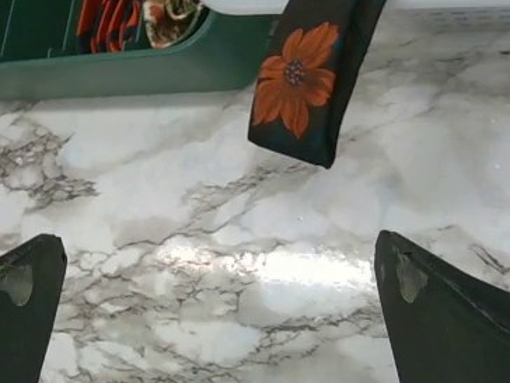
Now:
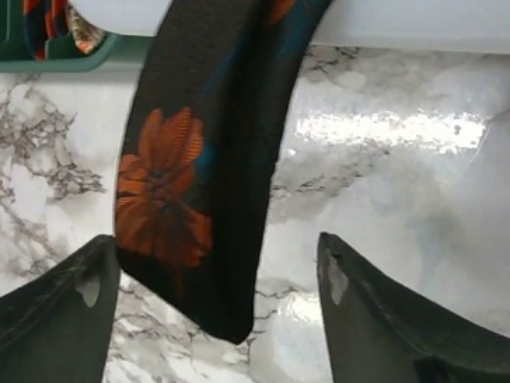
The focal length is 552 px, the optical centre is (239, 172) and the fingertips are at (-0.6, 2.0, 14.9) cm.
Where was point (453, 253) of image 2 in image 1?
[400, 198]
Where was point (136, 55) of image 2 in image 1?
[197, 60]
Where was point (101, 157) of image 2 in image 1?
[97, 167]
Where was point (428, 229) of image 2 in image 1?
[382, 185]
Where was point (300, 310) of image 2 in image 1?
[286, 259]
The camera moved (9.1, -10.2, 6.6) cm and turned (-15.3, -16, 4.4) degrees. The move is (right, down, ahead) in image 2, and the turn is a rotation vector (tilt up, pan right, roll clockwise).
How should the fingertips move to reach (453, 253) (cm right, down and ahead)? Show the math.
Same point in image 1: (400, 198)
Lens distortion: small
Corrected for the turn = (400, 198) rotated by (15.3, 16, -4.4) degrees = (592, 19)
Shift in y = 19 - 253 = -234 px
Pixels from centre = 19 - 172 = -153 px
Depth = (focal length · move down - pixels from centre · move ahead) / shift = (552 · (-10.2) - (-153) · 6.6) / (-234) = (-5630.4 - (-1009.8)) / (-234) = -4620.6 / (-234) = 19.7 cm
Right of the camera = (x - centre x) · depth / focal length = (453 - 239) · 19.7 / 552 = 7.6 cm
Down from the camera = (y - centre y) · depth / focal length = (253 - 172) · 19.7 / 552 = 2.9 cm
From the fingertips = (right, down, depth) - fingertips = (7.6, 2.9, 19.7) - (-0.6, 2.0, 14.9) = (8.2, 0.9, 4.8) cm
Between the fingers? no
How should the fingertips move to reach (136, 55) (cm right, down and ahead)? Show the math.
Same point in image 1: (197, 60)
Lens distortion: small
Corrected for the turn = (197, 60) rotated by (15.3, 16, -4.4) degrees = (341, -113)
Shift in x = 341 - 136 = 205 px
Pixels from centre = 341 - 239 = 102 px
Depth = (focal length · move right - pixels from centre · move ahead) / shift = (552 · 9.1 - 102 · 6.6) / 205 = (5023.2 - 673.2) / 205 = 4350 / 205 = 21.2 cm
Right of the camera = (x - centre x) · depth / focal length = (136 - 239) · 21.2 / 552 = -4.0 cm
Down from the camera = (y - centre y) · depth / focal length = (55 - 172) · 21.2 / 552 = -4.5 cm
From the fingertips = (right, down, depth) - fingertips = (-4.0, -4.5, 21.2) - (-0.6, 2.0, 14.9) = (-3.4, -6.5, 6.3) cm
Between the fingers? no
